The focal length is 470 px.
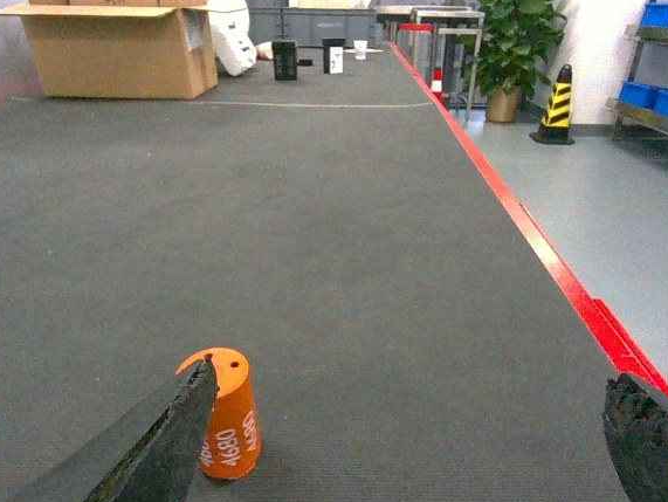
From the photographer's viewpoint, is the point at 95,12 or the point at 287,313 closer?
the point at 287,313

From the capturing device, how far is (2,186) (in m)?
0.808

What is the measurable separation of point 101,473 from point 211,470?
0.266m

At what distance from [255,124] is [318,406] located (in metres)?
0.942

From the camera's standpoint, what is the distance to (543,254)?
1.945 feet

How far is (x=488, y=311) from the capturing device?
18.87 inches

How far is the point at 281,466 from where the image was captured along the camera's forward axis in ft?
1.053

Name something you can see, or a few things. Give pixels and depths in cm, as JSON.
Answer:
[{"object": "orange cap", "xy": [229, 417], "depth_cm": 28.3}]

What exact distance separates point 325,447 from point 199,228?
1.345 ft

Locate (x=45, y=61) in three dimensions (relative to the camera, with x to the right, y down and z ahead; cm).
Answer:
(-85.1, -55.9, 141.7)

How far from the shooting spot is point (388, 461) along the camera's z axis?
1.057ft

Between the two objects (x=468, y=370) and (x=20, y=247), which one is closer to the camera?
(x=468, y=370)

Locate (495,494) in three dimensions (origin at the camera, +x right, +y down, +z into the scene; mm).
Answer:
(107, 161, 299)

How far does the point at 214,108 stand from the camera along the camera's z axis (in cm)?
134.4

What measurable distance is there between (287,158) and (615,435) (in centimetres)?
89.3

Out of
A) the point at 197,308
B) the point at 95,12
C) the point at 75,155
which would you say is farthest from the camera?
the point at 95,12

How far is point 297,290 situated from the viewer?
1.681 ft

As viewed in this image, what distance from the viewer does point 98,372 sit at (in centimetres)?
40.3
